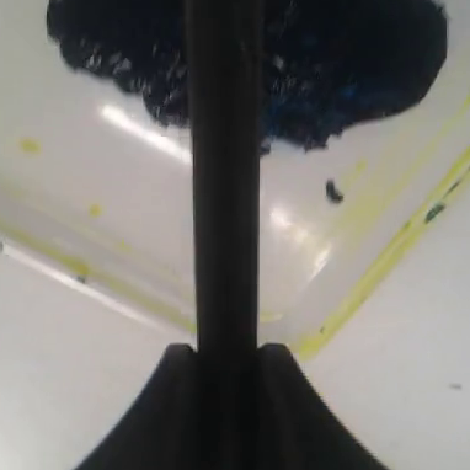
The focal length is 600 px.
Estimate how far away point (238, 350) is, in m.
0.105
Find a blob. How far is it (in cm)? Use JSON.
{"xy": [345, 46], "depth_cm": 20.2}
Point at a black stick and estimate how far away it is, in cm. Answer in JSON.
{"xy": [225, 145], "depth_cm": 9.7}
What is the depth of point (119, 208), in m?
0.241
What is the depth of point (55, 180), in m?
0.239
